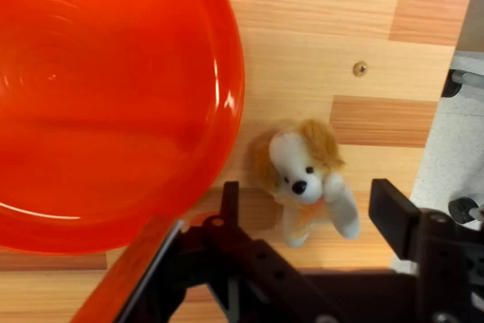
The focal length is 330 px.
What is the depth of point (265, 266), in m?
0.091
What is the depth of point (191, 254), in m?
0.113
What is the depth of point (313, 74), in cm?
17.4
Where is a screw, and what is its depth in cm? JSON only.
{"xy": [360, 68], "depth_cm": 17.5}
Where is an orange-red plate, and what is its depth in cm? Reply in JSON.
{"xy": [100, 112], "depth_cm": 16.9}
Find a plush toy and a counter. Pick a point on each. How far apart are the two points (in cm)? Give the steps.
Plush toy: at (295, 166), depth ≈ 17.5 cm
Counter: at (289, 58), depth ≈ 16.9 cm
Gap in the image plane ≈ 5.6 cm
Depth gap = 17.5 - 16.9 = 0.6 cm
Straight-line distance = √(gap in the image plane² + depth gap²) = √(5.6² + 0.6²) = 5.6 cm
